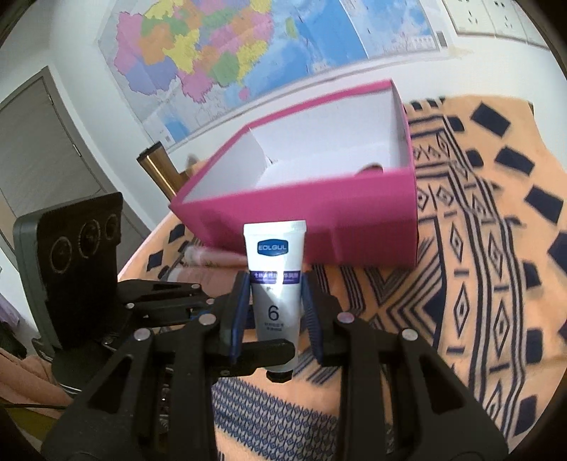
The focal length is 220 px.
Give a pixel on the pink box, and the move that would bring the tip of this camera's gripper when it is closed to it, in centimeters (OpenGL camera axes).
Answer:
(354, 212), offset (5.5, 4.4, -1.8)

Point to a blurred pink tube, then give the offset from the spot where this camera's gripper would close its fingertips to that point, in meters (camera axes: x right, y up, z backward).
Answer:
(212, 255), offset (-0.080, -0.005, -0.139)

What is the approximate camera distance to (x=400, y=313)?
0.469 feet

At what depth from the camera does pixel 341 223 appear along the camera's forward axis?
161 millimetres

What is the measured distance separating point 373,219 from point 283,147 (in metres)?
0.31

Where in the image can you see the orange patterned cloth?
(478, 248)

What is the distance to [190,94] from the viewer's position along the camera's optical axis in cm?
47.9

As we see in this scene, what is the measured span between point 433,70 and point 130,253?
1700mm

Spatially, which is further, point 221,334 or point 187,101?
point 187,101

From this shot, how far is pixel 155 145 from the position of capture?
0.48 metres

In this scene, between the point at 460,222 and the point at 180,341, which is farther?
the point at 460,222

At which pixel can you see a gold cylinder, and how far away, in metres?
(163, 169), 0.512 metres

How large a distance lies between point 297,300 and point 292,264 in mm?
21

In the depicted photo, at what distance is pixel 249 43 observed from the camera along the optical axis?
0.32 meters

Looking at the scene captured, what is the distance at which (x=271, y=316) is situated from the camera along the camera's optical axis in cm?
11.4

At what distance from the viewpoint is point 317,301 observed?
0.288ft

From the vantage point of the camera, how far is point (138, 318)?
0.12 m

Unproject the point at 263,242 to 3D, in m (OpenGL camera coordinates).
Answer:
(-0.006, -0.011, -0.119)

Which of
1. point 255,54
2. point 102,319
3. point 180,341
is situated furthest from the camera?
point 255,54

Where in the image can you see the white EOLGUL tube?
(274, 240)

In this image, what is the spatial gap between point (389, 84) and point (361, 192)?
0.23 metres

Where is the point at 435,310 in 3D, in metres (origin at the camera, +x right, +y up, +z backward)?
(0.124, -0.068, -0.125)
